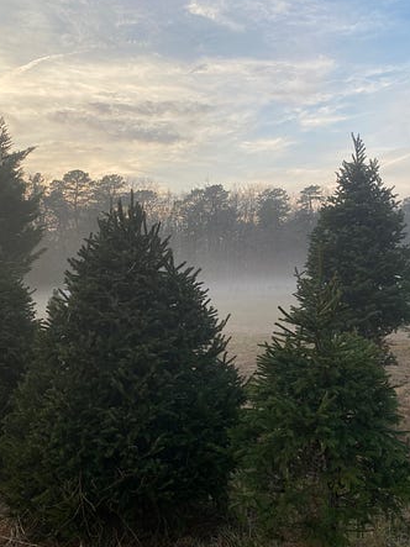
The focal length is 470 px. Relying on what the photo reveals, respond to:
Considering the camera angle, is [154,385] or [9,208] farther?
[9,208]

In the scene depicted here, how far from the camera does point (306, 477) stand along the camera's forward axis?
12.8ft

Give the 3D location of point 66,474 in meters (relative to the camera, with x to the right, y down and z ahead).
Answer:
(-1.29, 1.88, 4.45)

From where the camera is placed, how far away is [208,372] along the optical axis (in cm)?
511

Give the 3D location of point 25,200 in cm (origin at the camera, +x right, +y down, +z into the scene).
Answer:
(-598, -242, 1629)

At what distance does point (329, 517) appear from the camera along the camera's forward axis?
11.3 ft

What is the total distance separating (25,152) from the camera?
18.5 metres

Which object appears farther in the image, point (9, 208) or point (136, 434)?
point (9, 208)

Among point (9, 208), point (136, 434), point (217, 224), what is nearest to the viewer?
point (136, 434)

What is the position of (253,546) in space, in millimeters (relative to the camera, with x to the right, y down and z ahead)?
(414, 2314, 3937)

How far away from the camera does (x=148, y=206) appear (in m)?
65.1

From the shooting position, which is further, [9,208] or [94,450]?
[9,208]

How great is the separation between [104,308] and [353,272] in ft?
21.2

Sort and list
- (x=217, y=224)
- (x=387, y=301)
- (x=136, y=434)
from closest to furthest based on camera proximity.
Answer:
1. (x=136, y=434)
2. (x=387, y=301)
3. (x=217, y=224)

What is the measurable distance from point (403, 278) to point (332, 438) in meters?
7.31

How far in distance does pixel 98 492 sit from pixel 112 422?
0.61 metres

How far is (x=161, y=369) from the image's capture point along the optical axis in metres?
4.77

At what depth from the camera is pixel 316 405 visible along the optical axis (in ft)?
12.4

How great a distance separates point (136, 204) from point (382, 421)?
3.58m

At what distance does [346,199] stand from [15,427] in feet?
27.8

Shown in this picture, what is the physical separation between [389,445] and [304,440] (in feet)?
2.20

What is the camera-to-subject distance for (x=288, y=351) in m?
4.08

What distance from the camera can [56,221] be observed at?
58.7 metres
